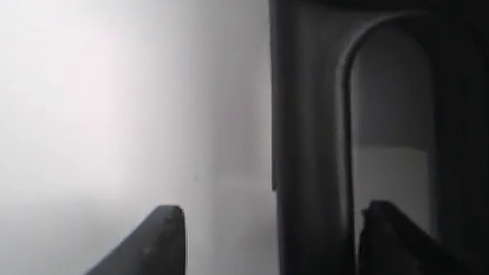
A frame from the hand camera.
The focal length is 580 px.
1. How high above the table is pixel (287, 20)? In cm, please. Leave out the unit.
3.4
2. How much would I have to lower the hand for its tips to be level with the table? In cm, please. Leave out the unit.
1.9
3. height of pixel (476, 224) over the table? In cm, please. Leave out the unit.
2.3
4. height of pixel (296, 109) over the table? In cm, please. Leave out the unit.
3.4
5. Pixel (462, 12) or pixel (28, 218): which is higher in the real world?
pixel (462, 12)
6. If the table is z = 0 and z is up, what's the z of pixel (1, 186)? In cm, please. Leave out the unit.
0.0
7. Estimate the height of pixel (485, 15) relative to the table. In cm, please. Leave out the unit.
4.5
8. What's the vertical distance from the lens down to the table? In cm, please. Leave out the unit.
13.7
